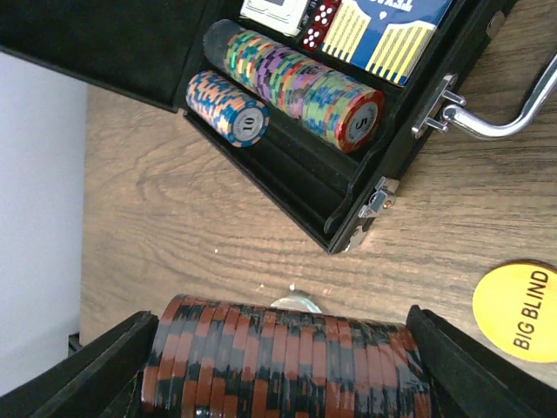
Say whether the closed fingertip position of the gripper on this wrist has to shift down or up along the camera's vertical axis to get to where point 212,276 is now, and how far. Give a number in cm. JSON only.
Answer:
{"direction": "down", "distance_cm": 3.3}

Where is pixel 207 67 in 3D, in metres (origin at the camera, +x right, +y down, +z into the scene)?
(-0.061, -0.124, 0.295)

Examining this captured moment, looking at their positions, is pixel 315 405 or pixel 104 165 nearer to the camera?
pixel 315 405

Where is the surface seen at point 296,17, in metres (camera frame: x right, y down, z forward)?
(0.014, -0.134, 0.237)

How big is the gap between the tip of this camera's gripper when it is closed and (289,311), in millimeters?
6

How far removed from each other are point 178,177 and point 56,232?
376mm

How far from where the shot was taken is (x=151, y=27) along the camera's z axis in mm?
283

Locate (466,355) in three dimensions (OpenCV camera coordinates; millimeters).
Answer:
(36, 28, 63)

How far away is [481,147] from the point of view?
0.18m

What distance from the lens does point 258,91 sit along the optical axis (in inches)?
9.64

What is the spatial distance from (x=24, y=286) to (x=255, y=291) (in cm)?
50.5

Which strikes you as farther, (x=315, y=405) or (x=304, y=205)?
(x=304, y=205)

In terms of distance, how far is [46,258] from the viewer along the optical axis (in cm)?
60.1

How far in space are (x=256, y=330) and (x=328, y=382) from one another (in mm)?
22

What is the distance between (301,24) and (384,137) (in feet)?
0.38

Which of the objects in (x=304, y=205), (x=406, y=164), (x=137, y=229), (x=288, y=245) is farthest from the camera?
(x=137, y=229)

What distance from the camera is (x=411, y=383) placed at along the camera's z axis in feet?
0.22

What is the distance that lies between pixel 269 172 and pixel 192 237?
0.15 meters

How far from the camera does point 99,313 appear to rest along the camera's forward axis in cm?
54.0

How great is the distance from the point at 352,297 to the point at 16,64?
658 mm

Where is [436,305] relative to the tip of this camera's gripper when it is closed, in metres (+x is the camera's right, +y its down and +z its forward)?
(0.092, 0.022, 0.102)

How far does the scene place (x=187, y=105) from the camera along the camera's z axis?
30.9 centimetres

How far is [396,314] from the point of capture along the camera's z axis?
214 millimetres

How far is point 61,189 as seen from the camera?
613 mm

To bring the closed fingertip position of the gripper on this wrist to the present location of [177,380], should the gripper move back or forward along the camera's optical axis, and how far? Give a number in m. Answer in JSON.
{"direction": "back", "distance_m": 0.019}

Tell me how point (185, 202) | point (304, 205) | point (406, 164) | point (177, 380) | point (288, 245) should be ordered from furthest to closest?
point (185, 202) → point (288, 245) → point (304, 205) → point (406, 164) → point (177, 380)

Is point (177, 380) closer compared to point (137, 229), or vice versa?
point (177, 380)
